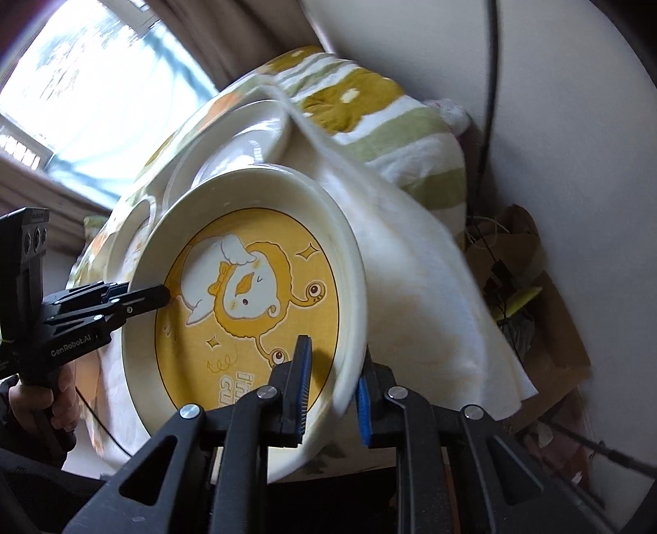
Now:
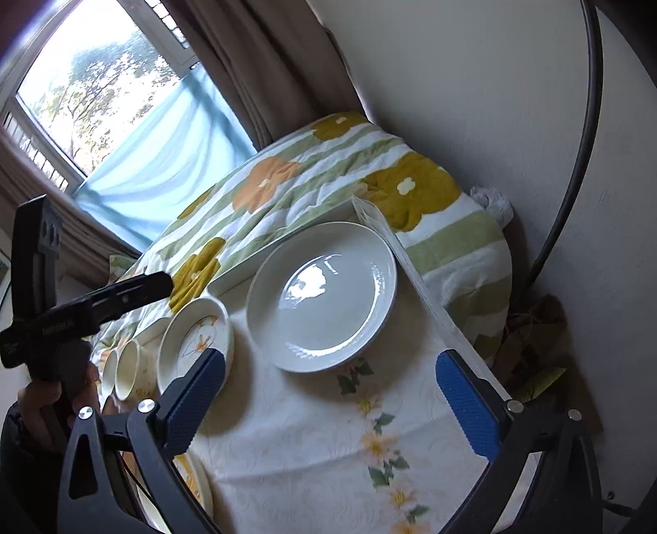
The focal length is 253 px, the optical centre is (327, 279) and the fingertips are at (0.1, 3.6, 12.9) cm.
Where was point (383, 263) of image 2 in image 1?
[278, 118]
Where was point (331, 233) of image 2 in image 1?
[247, 115]
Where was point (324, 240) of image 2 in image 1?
[242, 122]
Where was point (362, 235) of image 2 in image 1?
[268, 107]
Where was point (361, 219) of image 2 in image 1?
[269, 97]
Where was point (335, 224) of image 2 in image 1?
[248, 106]
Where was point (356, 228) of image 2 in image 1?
[264, 104]
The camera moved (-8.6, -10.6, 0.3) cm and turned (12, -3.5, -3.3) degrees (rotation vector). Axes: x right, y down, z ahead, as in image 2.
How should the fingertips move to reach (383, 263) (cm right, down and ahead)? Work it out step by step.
Same point in image 1: (278, 118)
Lens distortion: too large to triangulate
Estimated depth ~ 27.2 cm
Right of the camera = (x - centre x) * depth / focal length = (383 - 327) * 27.2 / 253 = 6.0 cm
Down from the camera = (y - centre y) * depth / focal length = (263 - 279) * 27.2 / 253 = -1.7 cm
Offset = (right, down, depth) - fingertips = (6.0, -1.7, 27.2) - (0.1, 3.6, 12.9) = (5.9, -5.3, 14.3) cm
Is that point where the fingertips would close? no
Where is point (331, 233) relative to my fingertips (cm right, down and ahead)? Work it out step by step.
Same point in image 1: (247, 115)
Lens distortion: too large to triangulate
Estimated depth ~ 31.9 cm
Right of the camera = (x - centre x) * depth / focal length = (331 - 327) * 31.9 / 253 = 0.5 cm
Down from the camera = (y - centre y) * depth / focal length = (233 - 279) * 31.9 / 253 = -5.8 cm
Offset = (right, down, depth) - fingertips = (0.5, -5.8, 31.9) - (0.1, 3.6, 12.9) = (0.4, -9.4, 19.0) cm
Is that point where the fingertips would close? no
